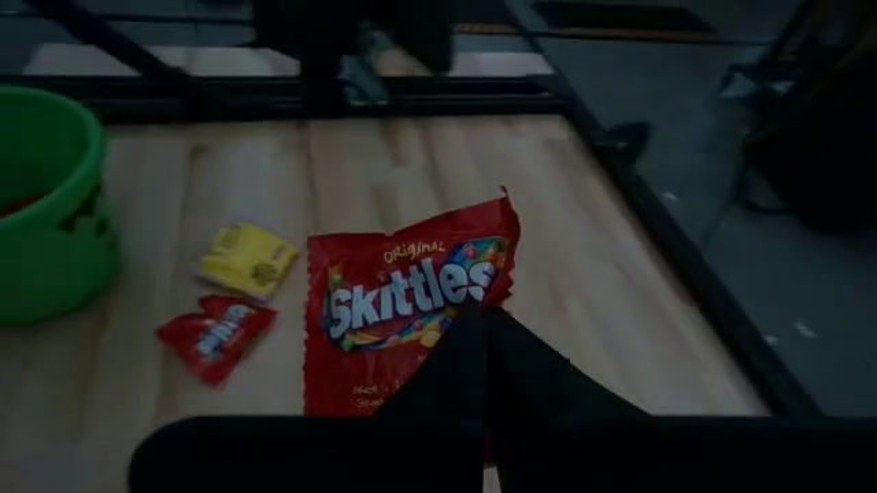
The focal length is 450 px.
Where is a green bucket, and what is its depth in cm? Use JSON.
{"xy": [59, 245], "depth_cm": 31.0}
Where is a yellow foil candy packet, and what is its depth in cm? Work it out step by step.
Position in the image: (248, 259)
Endpoints: (212, 244), (283, 275)
Size in the image = √((283 - 212)² + (275 - 244)²) = 77 px
Actual size ≈ 7.4 cm
Distance from the camera = focal length × actual size / size in the image = 450 × 7.4 / 77 = 43.2 cm
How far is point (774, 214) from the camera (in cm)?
202.3
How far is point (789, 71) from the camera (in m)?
2.654
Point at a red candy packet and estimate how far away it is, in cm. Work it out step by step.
Position in the image: (391, 281)
Endpoints: (307, 332), (508, 290)
Size in the image = √((508 - 307)² + (332 - 290)²) = 205 px
Actual size ≈ 5.6 cm
Distance from the camera = focal length × actual size / size in the image = 450 × 5.6 / 205 = 12.3 cm
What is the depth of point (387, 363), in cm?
11.1
